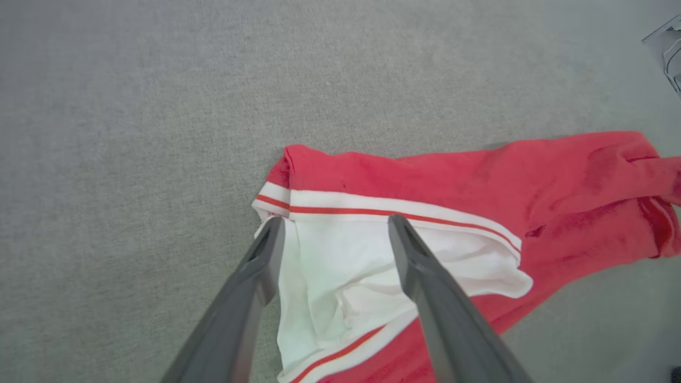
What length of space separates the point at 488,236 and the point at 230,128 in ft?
0.64

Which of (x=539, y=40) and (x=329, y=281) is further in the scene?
(x=539, y=40)

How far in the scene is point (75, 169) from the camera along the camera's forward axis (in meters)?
0.16

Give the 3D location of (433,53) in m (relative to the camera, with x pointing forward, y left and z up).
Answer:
(0.248, -0.090, 0.145)

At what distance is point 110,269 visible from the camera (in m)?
0.15

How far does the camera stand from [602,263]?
0.21 metres

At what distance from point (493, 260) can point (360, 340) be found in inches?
4.00

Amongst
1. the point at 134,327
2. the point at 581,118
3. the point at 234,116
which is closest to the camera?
the point at 134,327

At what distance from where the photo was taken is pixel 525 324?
0.682 ft

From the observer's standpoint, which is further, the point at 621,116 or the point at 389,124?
the point at 621,116

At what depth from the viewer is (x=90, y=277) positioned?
0.14 meters

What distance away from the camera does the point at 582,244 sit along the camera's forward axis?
215 mm

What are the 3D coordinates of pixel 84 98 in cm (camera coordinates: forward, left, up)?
(17.0, 17.8, 7.3)

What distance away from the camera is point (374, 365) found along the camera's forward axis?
15.8cm

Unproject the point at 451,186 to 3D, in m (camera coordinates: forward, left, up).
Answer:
(0.195, -0.084, 0.012)

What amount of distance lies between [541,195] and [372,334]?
175mm

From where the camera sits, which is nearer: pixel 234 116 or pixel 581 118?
pixel 234 116

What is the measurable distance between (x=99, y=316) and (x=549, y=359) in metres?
0.33

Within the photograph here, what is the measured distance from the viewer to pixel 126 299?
0.15m

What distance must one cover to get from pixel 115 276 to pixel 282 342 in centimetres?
10.5

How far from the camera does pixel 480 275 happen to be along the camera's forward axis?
0.565ft

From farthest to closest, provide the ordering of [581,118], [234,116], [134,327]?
[581,118] > [234,116] > [134,327]

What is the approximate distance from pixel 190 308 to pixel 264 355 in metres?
0.05
